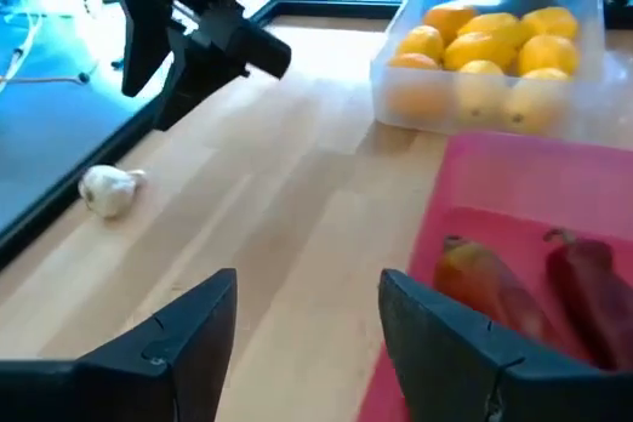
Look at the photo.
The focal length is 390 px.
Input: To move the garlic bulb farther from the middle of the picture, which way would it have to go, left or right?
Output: Left
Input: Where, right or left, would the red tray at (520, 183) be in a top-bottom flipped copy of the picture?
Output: Right
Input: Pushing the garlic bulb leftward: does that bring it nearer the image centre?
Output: No
